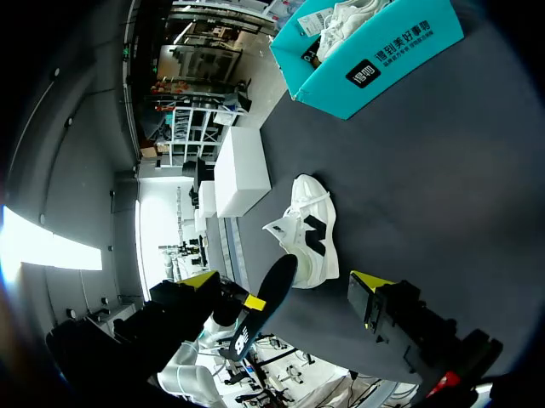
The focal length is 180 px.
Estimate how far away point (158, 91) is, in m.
2.023
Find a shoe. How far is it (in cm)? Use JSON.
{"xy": [303, 231], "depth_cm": 40.5}
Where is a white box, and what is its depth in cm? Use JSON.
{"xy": [241, 176], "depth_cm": 63.1}
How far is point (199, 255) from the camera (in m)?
3.760
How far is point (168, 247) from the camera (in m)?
1.480
